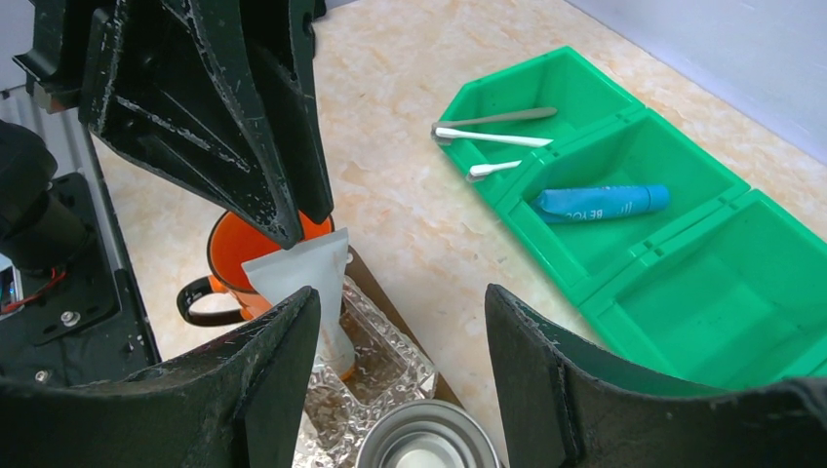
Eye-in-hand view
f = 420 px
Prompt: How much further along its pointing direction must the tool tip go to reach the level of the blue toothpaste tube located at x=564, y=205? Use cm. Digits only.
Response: 21

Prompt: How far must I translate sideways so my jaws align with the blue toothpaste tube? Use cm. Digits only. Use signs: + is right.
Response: 15

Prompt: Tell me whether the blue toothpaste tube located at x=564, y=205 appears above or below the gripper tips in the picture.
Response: above

